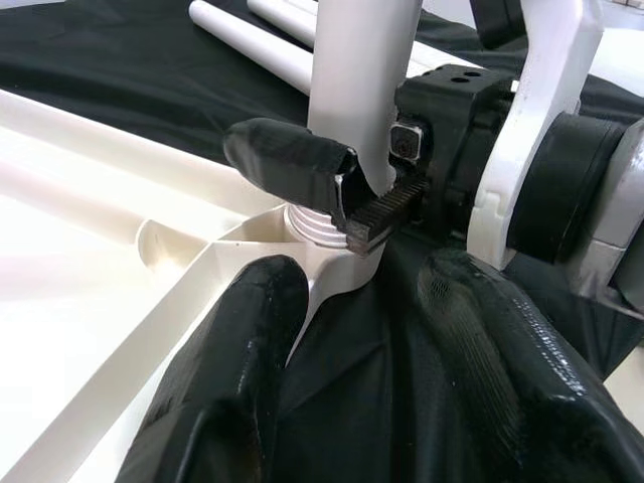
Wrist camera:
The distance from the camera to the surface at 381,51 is 130 mm.
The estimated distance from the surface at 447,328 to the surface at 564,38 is 75 mm.
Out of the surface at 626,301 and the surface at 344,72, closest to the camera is the surface at 626,301.
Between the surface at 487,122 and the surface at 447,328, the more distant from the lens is the surface at 487,122.
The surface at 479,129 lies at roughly 115 mm from the camera.
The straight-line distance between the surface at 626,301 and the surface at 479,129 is 58 mm.
